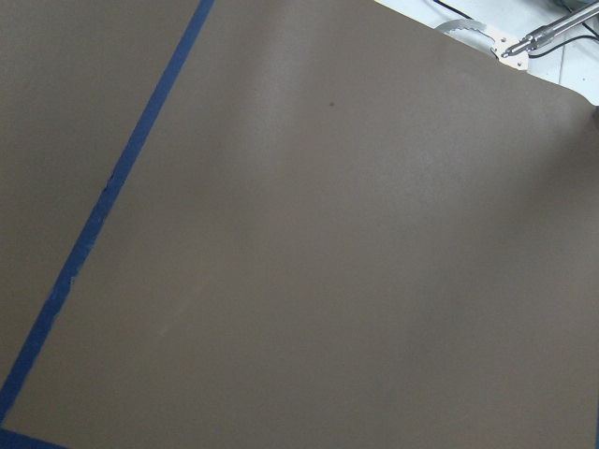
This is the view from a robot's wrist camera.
Question: How far off is the point at (59, 60) from whoever took this picture?
Answer: 0.299m

Question: what is distance of the point at (257, 241) to the camera
Answer: 0.300m

Question: Distance of the point at (542, 264) from the lens?
Answer: 0.353m

Question: Which is at less depth: the point at (167, 282) or the point at (323, 166)?
Answer: the point at (167, 282)

